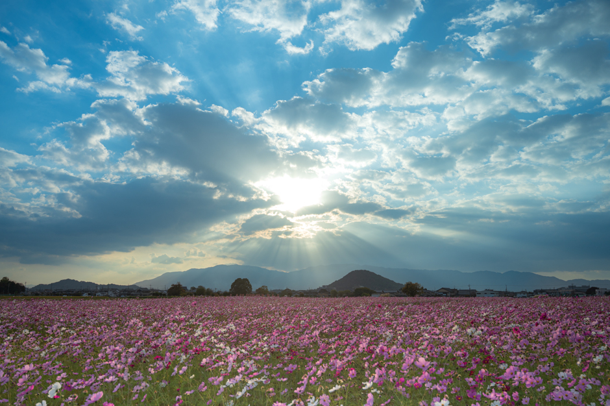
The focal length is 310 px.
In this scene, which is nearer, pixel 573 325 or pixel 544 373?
pixel 544 373

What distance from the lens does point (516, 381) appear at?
15.3 feet

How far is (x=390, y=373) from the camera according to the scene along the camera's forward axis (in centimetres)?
501

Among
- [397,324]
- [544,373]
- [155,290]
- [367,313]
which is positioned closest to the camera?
[544,373]

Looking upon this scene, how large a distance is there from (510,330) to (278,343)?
19.4ft

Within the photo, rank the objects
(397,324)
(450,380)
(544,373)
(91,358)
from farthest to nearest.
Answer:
(397,324) > (91,358) > (544,373) > (450,380)

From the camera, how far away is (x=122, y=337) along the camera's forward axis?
900 centimetres

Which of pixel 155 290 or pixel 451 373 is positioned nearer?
pixel 451 373

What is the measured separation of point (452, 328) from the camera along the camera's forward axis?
8.35m

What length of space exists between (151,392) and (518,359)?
23.8 feet

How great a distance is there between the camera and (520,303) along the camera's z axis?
647 inches

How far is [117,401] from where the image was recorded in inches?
226

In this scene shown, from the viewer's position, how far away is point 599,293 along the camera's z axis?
34877 millimetres

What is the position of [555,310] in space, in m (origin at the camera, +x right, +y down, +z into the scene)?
(9.77, 4.26, 12.29)

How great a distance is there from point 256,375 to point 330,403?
4.98 ft

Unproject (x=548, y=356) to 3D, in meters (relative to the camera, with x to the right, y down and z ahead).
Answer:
(5.04, 3.21, 6.54)

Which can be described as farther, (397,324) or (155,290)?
(155,290)

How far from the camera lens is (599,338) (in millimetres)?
7619

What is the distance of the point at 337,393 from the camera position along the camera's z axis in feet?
17.7

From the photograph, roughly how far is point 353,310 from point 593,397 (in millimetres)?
10621

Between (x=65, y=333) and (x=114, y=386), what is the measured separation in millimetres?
6368

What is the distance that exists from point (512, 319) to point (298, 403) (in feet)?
27.8

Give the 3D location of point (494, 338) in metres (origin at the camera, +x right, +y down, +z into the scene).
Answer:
(4.38, 3.17, 7.28)
